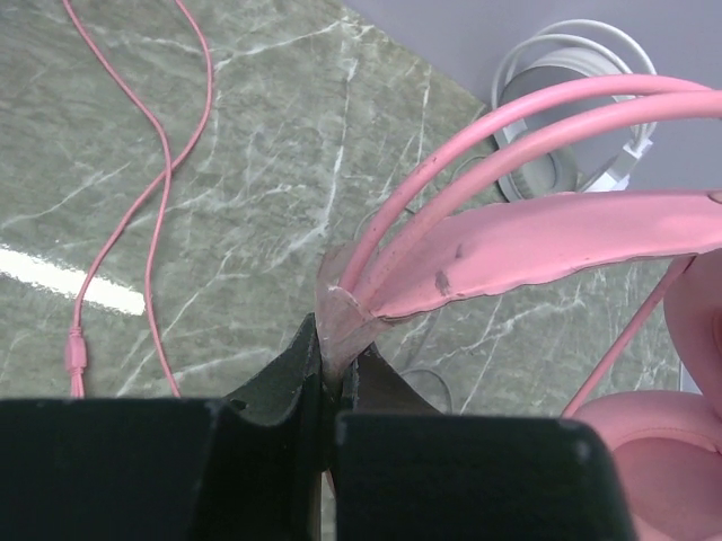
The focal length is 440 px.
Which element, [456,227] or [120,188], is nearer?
[456,227]

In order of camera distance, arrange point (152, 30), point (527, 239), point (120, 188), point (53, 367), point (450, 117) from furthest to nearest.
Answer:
1. point (450, 117)
2. point (152, 30)
3. point (120, 188)
4. point (53, 367)
5. point (527, 239)

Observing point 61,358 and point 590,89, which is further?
point 61,358

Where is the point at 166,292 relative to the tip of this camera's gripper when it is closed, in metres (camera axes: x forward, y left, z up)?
(0.218, 0.155, 0.002)

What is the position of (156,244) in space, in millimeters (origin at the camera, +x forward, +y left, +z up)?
(369, 171, 25)

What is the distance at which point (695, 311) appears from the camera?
16.5 cm

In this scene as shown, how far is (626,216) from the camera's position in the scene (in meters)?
0.10

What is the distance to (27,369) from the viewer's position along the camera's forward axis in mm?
316

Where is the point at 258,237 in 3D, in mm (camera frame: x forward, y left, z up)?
(411, 94, 34)

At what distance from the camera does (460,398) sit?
490 mm

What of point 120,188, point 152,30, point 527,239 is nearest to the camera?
point 527,239

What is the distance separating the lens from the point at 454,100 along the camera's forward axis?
0.56 m

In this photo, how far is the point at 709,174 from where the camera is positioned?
589 millimetres

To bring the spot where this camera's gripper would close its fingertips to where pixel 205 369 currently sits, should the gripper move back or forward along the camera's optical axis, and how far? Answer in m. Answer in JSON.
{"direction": "forward", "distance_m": 0.223}

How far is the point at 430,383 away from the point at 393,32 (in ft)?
1.34

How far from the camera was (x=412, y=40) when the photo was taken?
20.60 inches

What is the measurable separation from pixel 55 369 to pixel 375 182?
335 millimetres

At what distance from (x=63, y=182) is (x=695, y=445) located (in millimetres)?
436

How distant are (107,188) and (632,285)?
0.71 metres

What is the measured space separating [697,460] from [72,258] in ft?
1.34

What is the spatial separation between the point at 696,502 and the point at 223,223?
1.204ft

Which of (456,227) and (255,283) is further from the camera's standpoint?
(255,283)

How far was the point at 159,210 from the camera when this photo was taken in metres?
0.37

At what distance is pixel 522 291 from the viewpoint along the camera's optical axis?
22.11 inches

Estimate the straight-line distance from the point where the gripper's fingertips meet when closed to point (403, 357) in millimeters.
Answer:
326

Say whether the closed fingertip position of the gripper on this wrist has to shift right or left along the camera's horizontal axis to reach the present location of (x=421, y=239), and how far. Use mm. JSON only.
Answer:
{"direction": "right", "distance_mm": 21}

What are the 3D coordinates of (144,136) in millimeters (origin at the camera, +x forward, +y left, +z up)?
(378, 185, 118)
